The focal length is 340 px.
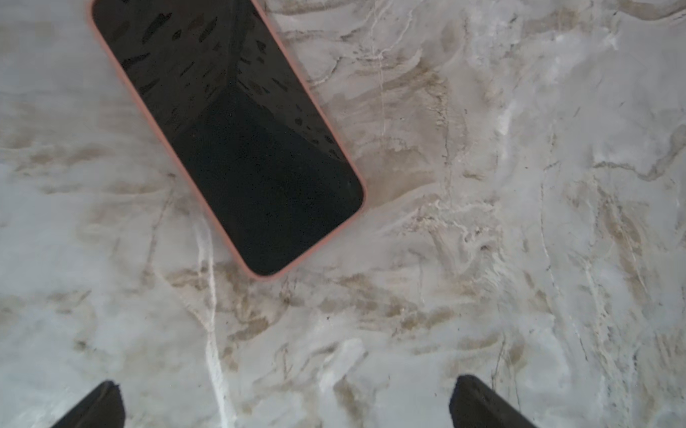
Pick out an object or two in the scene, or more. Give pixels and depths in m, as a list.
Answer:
- phone [227,111]: 0.156 m
- bench [541,204]: 0.227 m

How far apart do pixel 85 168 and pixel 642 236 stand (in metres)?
0.327

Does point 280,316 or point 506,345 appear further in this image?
point 506,345

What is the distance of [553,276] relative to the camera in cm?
22.6

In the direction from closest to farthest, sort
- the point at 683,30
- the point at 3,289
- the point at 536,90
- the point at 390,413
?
1. the point at 3,289
2. the point at 390,413
3. the point at 536,90
4. the point at 683,30

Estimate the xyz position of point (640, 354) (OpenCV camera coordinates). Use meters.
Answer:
(0.178, 0.080, 0.243)

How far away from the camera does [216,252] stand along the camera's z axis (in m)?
0.159

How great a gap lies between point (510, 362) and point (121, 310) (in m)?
0.209

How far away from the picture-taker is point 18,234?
0.423 feet

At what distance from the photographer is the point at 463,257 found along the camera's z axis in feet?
0.676

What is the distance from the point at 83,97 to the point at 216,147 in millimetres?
68

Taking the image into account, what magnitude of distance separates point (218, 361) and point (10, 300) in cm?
9.5

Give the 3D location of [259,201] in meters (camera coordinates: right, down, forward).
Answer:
(-0.042, -0.006, 0.159)

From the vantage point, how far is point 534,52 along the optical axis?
9.21 inches

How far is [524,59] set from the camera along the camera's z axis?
0.231 metres

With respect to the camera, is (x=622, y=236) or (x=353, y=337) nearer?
(x=353, y=337)

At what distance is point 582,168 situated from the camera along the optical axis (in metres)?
0.239

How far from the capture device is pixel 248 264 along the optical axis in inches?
6.10
